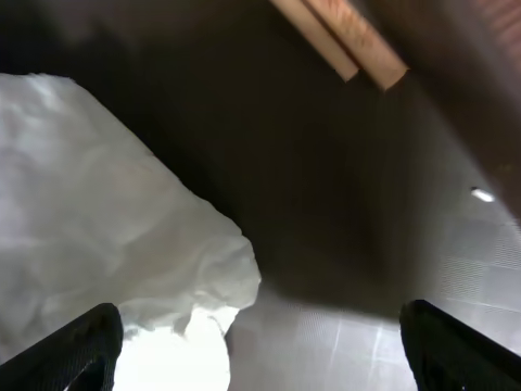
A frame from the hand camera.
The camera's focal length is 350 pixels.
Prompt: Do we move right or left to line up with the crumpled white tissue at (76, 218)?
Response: The crumpled white tissue at (76, 218)? left.

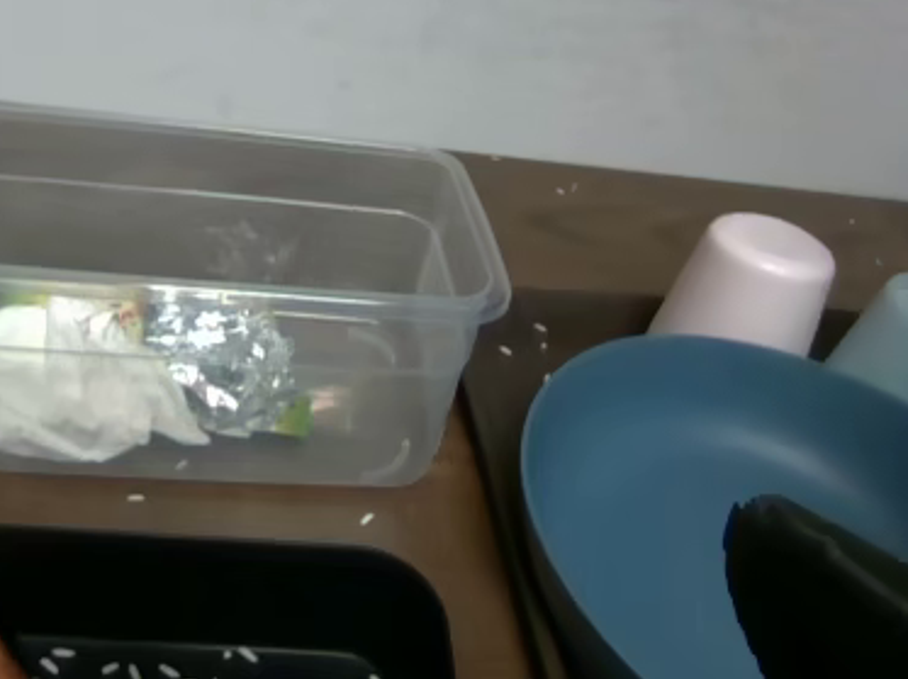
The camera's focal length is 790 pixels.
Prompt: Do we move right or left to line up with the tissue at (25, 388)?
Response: The tissue at (25, 388)? left.

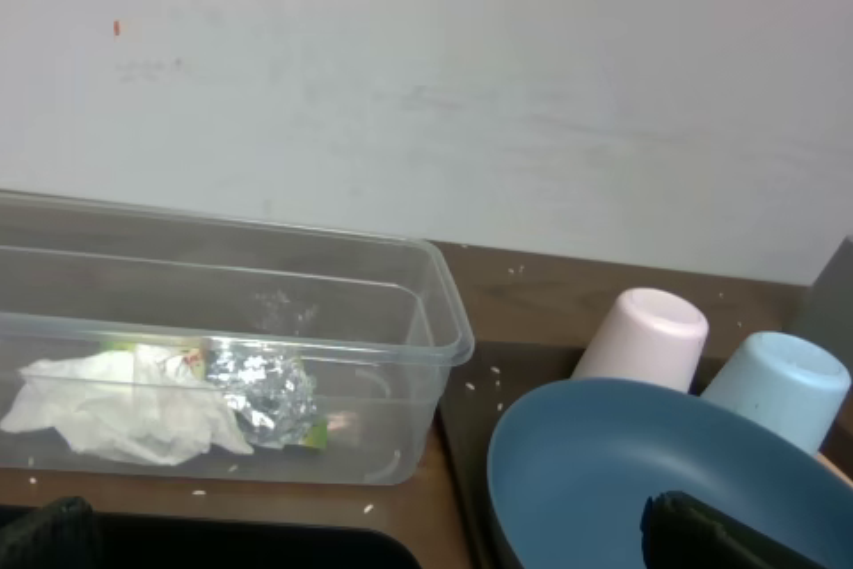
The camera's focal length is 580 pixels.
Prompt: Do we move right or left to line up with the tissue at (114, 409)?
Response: The tissue at (114, 409)? left.

